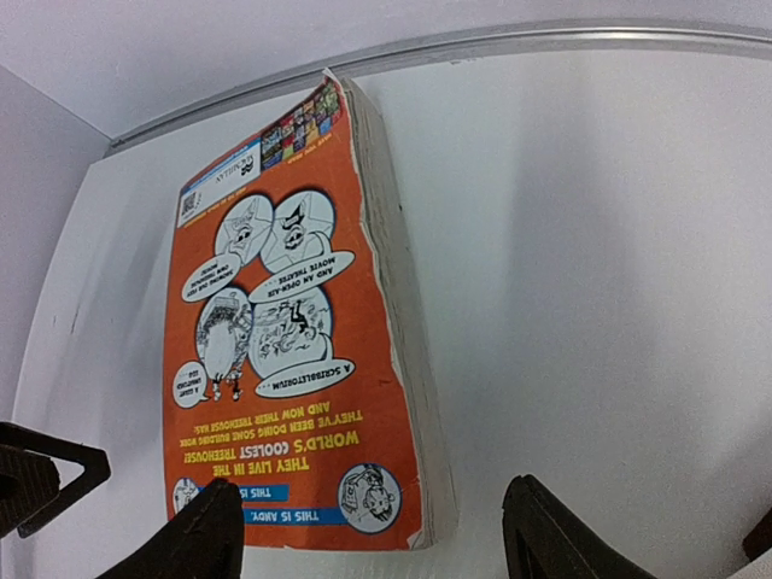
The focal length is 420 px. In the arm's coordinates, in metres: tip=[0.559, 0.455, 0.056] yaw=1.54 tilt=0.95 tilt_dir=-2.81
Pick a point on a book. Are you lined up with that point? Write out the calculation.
Book: pixel (296, 362)
Spot straight below the gripper: (418, 491)
Gap right in the image ≈ -0.045 m
Gap up in the image ≈ 0.045 m
Image right, in the arm's axes = (cos(yaw), sin(yaw)) = (cos(1.54), sin(1.54)) = (0.031, 1.000)
Image up, in the arm's axes = (-sin(yaw), cos(yaw)) = (-1.000, 0.031)
Move = gap right * image right + gap up * image up = -0.045 * (0.031, 1.000) + 0.045 * (-1.000, 0.031) = (-0.046, -0.044) m
New position = tip + move = (0.559, 0.455) + (-0.046, -0.044) = (0.513, 0.411) m
Distance to move = sqrt((-0.046)^2 + (-0.044)^2) = 0.064 m
Lined up (within 0.02 m)? 0.064 >= 0.02, so no
